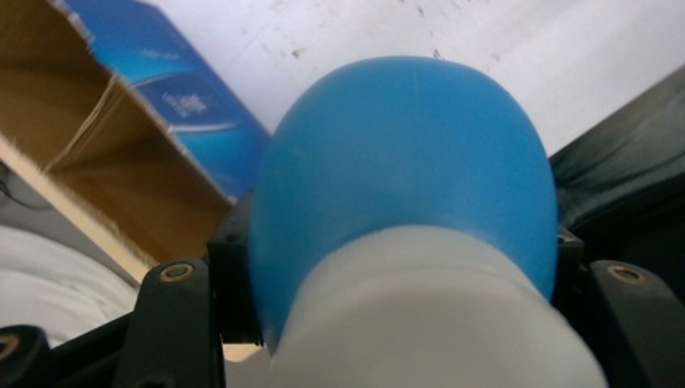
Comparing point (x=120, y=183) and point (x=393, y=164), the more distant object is point (x=120, y=183).
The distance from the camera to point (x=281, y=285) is 8.3 cm.
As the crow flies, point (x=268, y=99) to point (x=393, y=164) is 33.3 cm.
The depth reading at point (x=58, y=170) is 25.9 cm.
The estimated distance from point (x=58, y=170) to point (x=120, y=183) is 4.5 cm.
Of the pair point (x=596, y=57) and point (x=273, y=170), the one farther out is point (x=596, y=57).
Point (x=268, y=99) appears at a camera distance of 38.2 cm.
